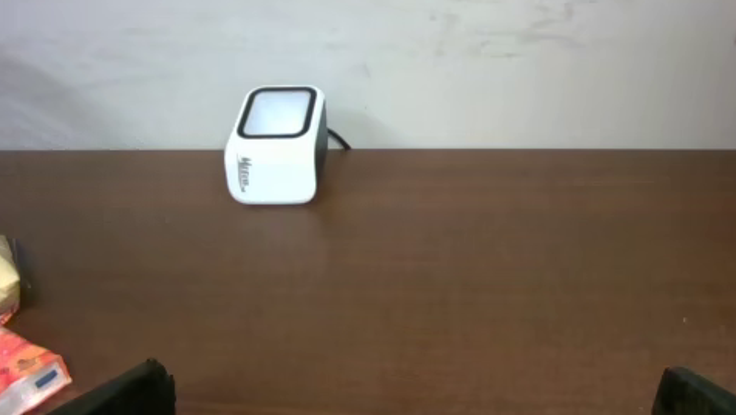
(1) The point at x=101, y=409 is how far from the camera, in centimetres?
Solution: around 7.8 centimetres
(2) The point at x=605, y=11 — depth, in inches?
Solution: around 20.5 inches
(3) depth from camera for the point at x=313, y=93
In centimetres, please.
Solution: around 54.8 centimetres
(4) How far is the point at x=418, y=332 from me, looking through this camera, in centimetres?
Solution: around 34.6 centimetres
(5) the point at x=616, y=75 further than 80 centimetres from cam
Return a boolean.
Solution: false
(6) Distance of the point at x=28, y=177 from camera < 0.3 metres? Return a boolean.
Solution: false
